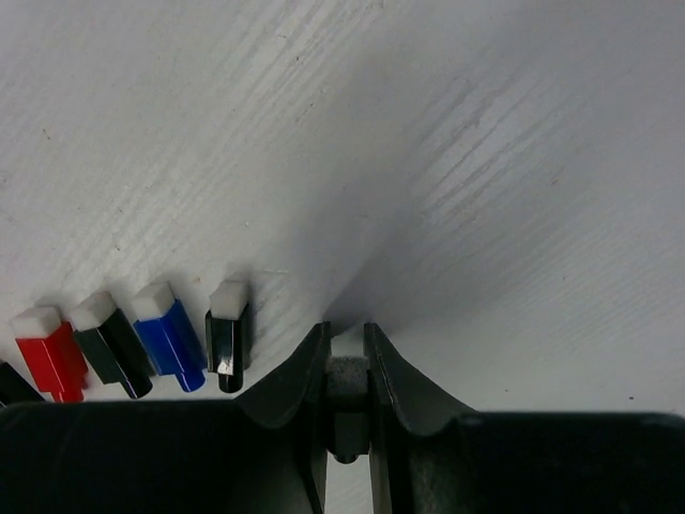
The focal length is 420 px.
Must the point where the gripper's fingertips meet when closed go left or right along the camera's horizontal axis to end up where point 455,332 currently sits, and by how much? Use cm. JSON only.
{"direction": "right", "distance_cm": 3.9}

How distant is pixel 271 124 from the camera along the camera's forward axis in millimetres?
122

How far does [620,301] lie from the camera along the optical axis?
0.143m

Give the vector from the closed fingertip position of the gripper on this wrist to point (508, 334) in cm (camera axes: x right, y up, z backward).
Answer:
(5.8, -0.7, 0.0)

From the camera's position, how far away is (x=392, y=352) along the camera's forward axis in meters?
0.111

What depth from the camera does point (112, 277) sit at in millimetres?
145

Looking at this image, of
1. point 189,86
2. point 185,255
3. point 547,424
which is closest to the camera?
point 547,424

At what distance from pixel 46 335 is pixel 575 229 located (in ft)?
0.594

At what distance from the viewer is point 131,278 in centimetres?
14.5

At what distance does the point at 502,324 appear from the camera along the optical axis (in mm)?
148

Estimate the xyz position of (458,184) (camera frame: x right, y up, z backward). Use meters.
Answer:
(0.033, 0.024, -0.128)

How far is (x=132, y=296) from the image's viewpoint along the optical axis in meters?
0.148

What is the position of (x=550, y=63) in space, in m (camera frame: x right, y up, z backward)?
(0.054, 0.054, -0.113)

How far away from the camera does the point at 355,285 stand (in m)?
0.143

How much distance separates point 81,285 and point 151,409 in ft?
0.451

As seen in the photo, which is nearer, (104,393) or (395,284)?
(395,284)

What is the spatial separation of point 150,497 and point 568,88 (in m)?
0.131

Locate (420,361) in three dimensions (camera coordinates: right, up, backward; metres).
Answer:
(0.026, -0.036, -0.156)

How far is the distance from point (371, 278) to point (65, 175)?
0.336 ft

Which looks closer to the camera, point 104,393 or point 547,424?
point 547,424

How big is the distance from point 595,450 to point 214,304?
0.402 feet

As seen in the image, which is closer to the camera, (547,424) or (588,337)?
(547,424)

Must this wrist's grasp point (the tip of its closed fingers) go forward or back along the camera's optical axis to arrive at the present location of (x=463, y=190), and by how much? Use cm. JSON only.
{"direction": "back", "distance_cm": 2.1}

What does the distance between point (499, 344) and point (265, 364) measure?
3.40 inches

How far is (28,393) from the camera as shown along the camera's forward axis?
16.5 centimetres

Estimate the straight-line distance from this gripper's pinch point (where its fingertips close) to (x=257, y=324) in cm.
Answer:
3.2

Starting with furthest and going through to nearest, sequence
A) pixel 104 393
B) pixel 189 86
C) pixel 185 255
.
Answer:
pixel 104 393
pixel 185 255
pixel 189 86
